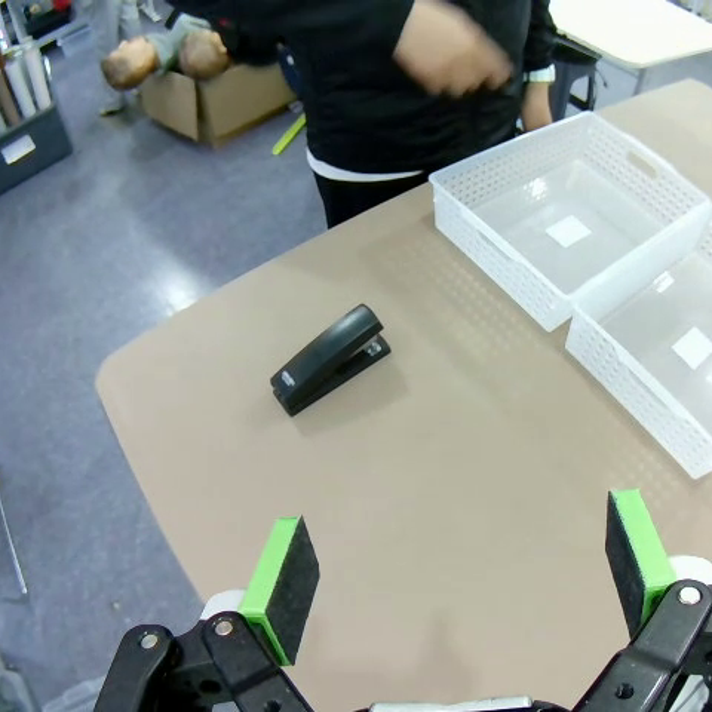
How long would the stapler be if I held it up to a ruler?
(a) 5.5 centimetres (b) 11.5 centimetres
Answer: b
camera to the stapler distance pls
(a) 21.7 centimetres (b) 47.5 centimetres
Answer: b
